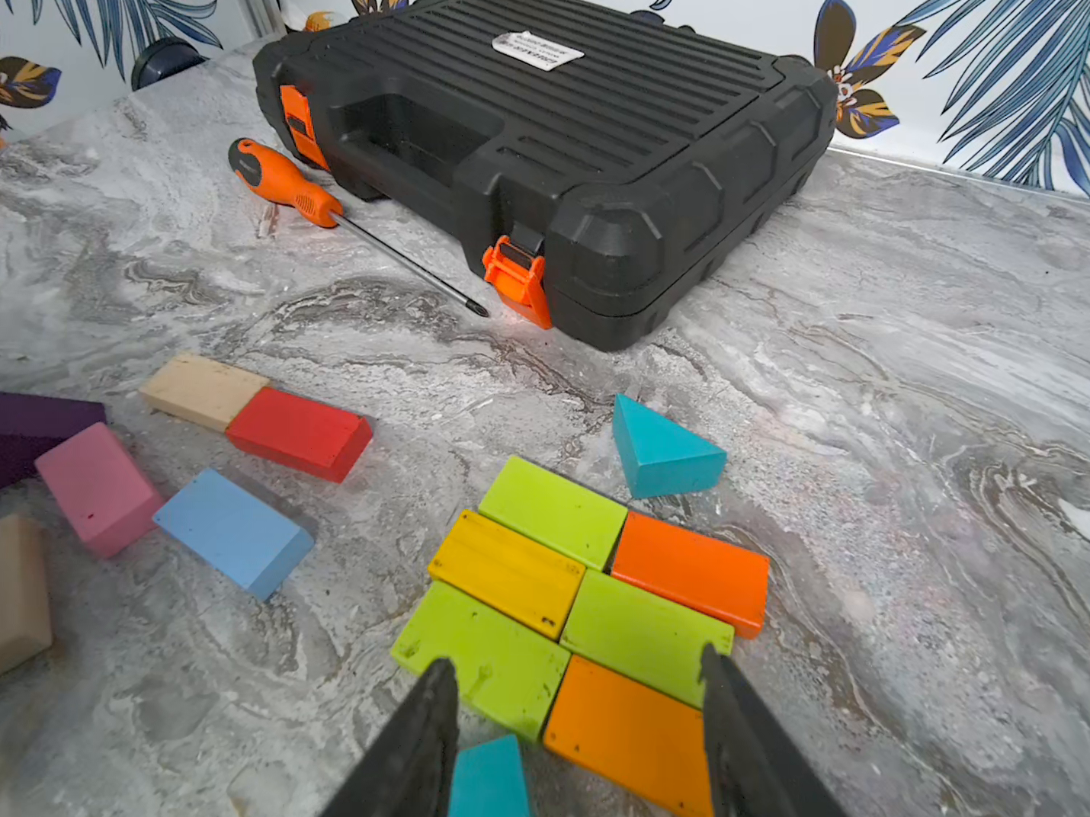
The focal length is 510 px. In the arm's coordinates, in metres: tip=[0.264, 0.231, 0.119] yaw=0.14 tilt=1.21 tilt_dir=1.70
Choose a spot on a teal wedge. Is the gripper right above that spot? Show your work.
Teal wedge: at (659, 446)
Where the gripper would land: (579, 783)
Offset right in the picture ≈ 0.033 m
Offset up in the picture ≈ 0.111 m
Picture right, in the arm's axes = (cos(yaw), sin(yaw)) = (cos(0.14), sin(0.14)) = (0.990, 0.140)
Picture up, in the arm's axes = (-sin(yaw), cos(yaw)) = (-0.140, 0.990)
Move = offset right × picture right + offset up × picture up = 0.033 × (0.990, 0.140) + 0.111 × (-0.140, 0.990) = (0.017, 0.115) m
Target = tip + move = (0.264, 0.231) + (0.017, 0.115) = (0.281, 0.346) m
Distance to move = √(0.017² + 0.115²) = 0.116 m
Lined up (within 0.02 m)? 0.116 ≥ 0.02, so no
